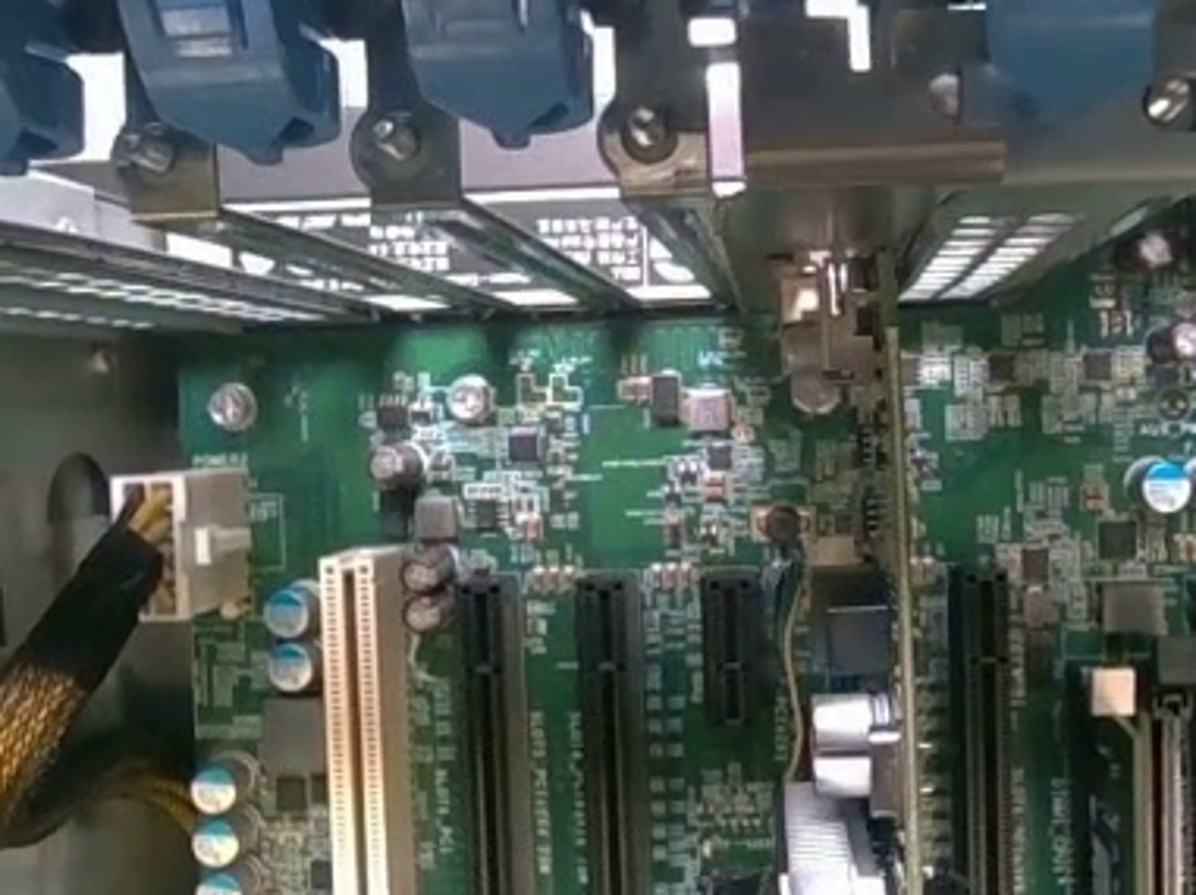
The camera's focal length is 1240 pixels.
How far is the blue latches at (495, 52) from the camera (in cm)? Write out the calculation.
True size ≈ 1.2 cm
Opposite edges: (413, 62), (585, 42)
Apparent size = √((585 − 413)² + (62 − 42)²) = 173 px
Depth = focal length × true size ÷ apparent size = 1240 × 1.2 ÷ 173 = 8.6 cm
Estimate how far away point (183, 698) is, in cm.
21.7
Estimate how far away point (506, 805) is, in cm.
21.2
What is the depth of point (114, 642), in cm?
15.9
